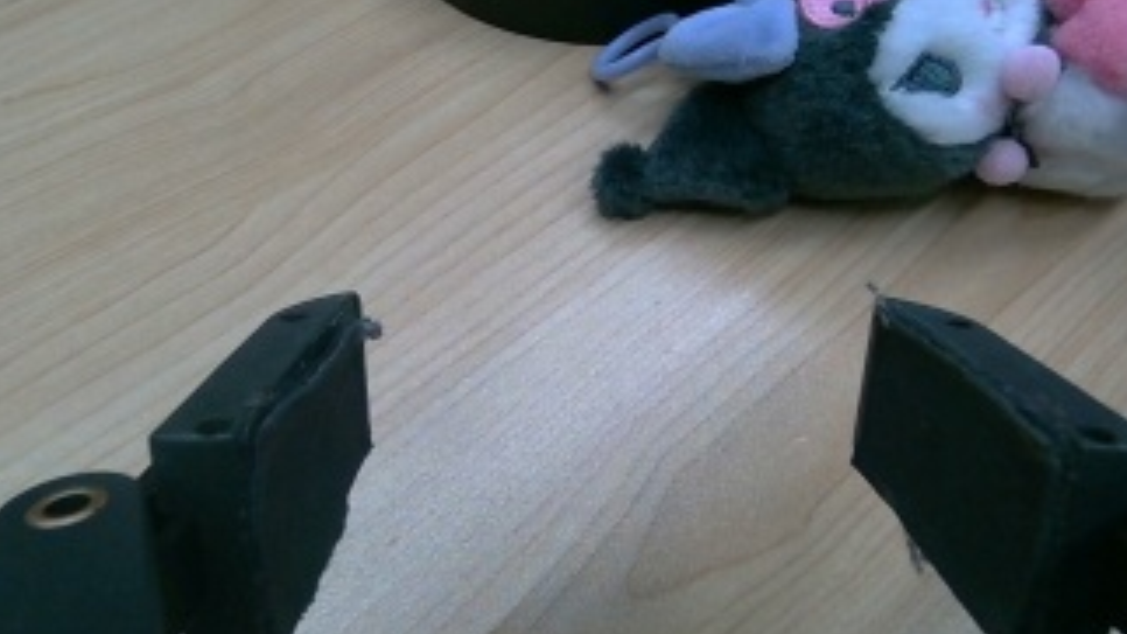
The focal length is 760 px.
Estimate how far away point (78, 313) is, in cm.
17.6
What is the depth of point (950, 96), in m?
0.150
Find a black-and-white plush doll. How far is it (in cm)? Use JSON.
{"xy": [869, 57], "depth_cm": 15.1}
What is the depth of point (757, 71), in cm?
15.9
